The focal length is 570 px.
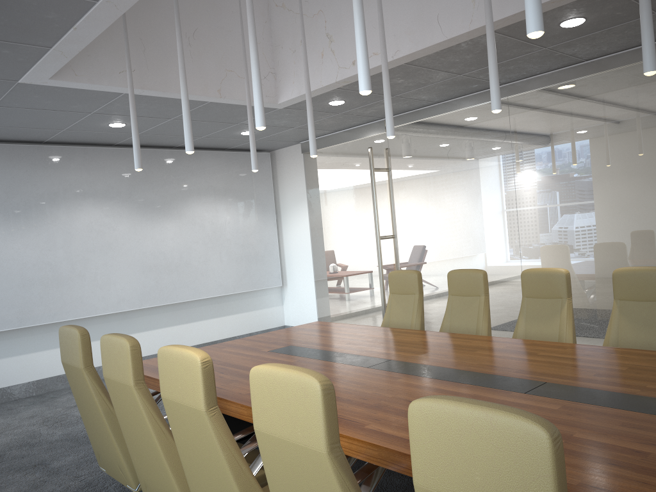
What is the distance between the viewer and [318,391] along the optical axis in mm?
1908

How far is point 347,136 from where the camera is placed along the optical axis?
29.8 feet

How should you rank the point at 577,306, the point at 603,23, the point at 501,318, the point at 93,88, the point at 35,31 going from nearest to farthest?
the point at 35,31
the point at 603,23
the point at 93,88
the point at 577,306
the point at 501,318

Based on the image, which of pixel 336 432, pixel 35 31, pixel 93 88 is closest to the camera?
pixel 336 432

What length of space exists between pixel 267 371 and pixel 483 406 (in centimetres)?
92

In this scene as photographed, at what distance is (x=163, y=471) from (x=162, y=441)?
20 centimetres

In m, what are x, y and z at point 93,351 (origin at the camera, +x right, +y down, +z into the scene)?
(-3.48, 1.56, 8.43)

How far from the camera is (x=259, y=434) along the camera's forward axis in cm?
220

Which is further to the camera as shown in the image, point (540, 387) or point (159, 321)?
point (159, 321)

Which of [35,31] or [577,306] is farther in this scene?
[577,306]

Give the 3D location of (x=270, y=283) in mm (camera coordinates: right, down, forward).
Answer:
(-1047, 684, 10370)

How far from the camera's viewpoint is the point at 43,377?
7961mm

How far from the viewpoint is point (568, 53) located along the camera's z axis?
585cm

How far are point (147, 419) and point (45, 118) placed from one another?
4.85 m

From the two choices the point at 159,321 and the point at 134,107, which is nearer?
the point at 134,107

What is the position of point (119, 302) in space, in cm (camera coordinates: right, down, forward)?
(-312, 85, 851)

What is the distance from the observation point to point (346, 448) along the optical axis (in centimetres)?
276

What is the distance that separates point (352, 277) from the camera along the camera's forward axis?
929 centimetres

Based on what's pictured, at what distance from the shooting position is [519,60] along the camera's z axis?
5.96 metres

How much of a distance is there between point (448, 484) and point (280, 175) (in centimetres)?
929

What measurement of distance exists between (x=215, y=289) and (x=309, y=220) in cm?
200

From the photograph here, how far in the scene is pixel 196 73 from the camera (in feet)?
20.2

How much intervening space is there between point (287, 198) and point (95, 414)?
6.98 metres
